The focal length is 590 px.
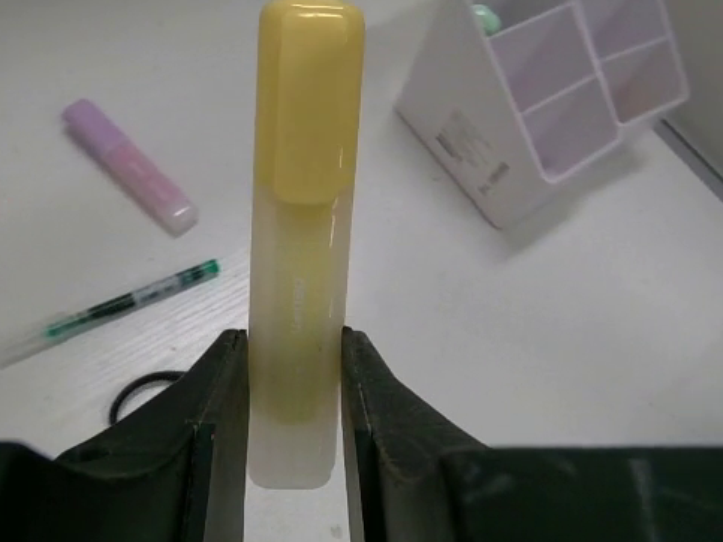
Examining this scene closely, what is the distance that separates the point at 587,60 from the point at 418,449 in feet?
1.443

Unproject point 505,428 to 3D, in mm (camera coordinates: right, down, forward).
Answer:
(97, 107, 401)

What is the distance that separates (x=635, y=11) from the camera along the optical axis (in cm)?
49.6

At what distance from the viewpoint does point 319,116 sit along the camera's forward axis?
0.125m

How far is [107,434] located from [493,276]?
39.7 cm

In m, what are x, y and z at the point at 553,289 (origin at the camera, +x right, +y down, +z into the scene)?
(0.148, 0.015, 0.464)

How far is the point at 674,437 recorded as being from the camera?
437 mm

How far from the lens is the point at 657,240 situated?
1.703ft

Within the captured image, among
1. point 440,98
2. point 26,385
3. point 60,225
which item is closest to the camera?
point 26,385

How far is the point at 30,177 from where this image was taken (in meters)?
0.379

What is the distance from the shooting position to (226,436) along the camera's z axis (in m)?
0.095

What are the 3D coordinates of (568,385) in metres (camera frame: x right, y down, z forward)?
(0.149, 0.083, 0.431)

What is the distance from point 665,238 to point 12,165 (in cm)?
52.0

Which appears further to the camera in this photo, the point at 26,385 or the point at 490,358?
the point at 490,358

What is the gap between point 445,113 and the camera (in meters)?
0.452

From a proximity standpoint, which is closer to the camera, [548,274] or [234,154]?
[234,154]

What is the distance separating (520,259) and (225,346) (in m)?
0.375

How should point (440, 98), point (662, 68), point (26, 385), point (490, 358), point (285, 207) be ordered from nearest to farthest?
point (285, 207)
point (26, 385)
point (490, 358)
point (440, 98)
point (662, 68)

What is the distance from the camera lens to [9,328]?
1.098 feet

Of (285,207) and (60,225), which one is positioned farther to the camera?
(60,225)

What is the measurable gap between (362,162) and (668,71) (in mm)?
267

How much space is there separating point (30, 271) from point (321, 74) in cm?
30.7

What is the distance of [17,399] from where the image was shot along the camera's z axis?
0.320m
